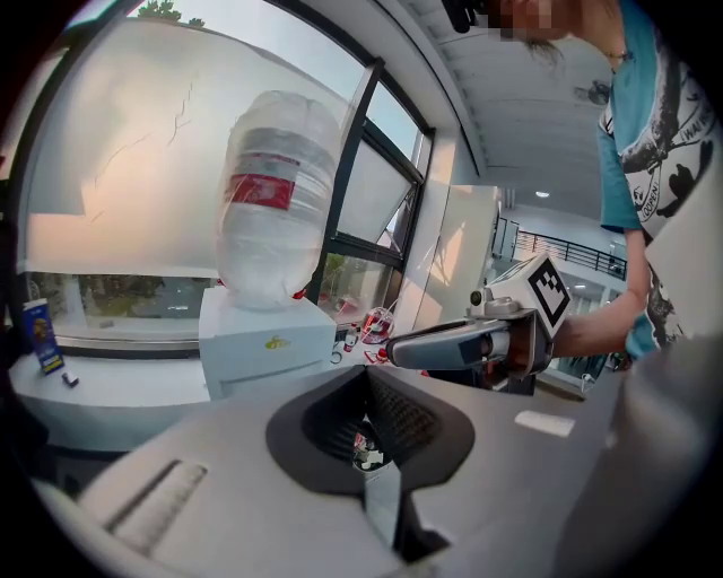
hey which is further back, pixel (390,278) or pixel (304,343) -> Pixel (390,278) is deeper.
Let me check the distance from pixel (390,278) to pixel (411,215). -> Roughly 0.6 m.
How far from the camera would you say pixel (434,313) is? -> About 1.4 m from the camera.
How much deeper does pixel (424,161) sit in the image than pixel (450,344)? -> Pixel (424,161) sits 1.3 m further back.
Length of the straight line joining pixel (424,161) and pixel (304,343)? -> Approximately 1.9 m.
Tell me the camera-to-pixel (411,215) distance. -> The depth is 1.5 m.
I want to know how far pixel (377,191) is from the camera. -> The camera is 1.2 m from pixel (377,191).
